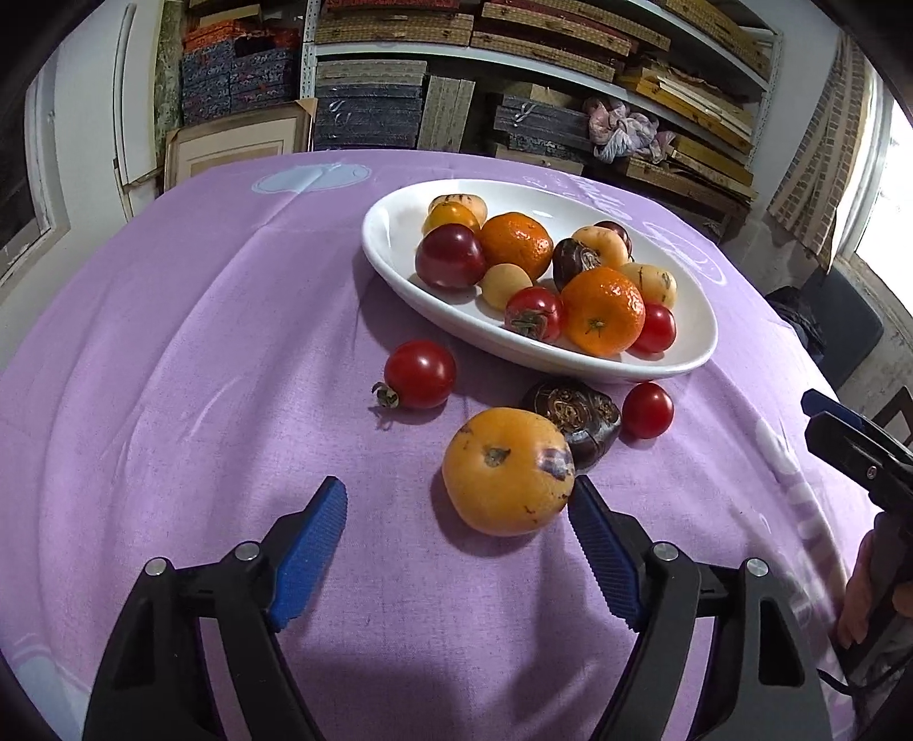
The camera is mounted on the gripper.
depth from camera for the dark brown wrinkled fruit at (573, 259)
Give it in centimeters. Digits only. 19.9
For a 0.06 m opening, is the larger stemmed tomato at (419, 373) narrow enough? Yes
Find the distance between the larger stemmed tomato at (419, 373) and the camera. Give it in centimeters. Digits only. 14.1
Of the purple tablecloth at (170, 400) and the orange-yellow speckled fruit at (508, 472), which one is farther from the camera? purple tablecloth
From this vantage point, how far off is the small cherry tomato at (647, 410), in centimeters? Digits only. 15.1
